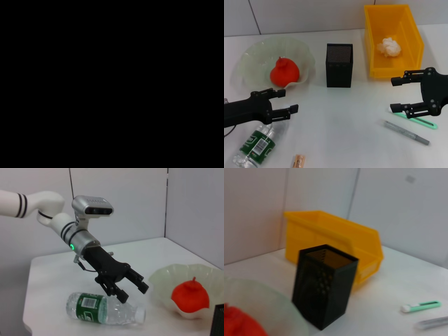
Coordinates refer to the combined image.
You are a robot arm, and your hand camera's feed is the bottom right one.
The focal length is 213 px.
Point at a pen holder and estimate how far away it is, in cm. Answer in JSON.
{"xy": [323, 286], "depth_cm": 31.0}
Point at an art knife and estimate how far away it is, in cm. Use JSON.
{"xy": [420, 306], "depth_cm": 44.9}
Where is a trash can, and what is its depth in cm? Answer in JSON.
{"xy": [329, 238], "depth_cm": 43.9}
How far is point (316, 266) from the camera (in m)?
0.309
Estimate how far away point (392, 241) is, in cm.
83.1
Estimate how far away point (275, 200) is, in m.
0.504
